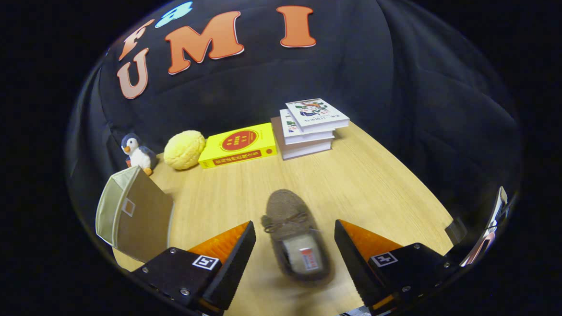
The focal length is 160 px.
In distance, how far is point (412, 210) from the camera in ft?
0.791

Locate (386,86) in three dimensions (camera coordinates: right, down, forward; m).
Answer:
(0.532, -0.433, 0.600)

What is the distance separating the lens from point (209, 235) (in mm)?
286

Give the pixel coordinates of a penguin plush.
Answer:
[137,152]

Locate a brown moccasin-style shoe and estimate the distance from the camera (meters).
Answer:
(295, 238), 0.205 meters

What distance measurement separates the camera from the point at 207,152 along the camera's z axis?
0.499 metres

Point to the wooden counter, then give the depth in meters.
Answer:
(366,182), 0.338 meters

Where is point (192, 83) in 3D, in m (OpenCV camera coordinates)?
(-0.401, -0.378, 0.543)

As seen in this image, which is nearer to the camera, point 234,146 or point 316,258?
point 316,258

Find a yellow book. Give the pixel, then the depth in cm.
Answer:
[238,145], 50.3 cm

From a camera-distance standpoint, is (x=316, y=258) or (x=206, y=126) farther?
(x=206, y=126)

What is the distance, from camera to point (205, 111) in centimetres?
64.8

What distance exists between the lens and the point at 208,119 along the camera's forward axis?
679mm

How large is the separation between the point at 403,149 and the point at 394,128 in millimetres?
142

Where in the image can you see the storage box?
(133, 214)

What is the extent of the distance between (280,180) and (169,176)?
0.433 metres

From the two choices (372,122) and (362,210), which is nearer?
(362,210)

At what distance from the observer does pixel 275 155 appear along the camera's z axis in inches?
19.02

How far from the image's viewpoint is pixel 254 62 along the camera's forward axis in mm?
533

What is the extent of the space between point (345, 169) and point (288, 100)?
18.05 inches

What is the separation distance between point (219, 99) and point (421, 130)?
0.937 meters

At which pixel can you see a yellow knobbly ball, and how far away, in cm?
(184, 148), 44.6 cm

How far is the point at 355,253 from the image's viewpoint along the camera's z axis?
7.5 centimetres
